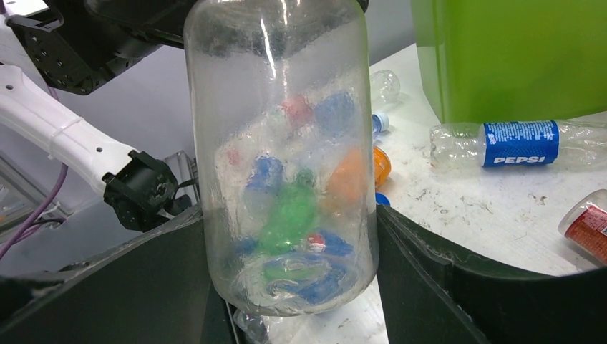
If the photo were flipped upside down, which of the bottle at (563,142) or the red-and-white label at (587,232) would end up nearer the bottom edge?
the bottle
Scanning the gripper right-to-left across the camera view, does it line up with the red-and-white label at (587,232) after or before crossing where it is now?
before
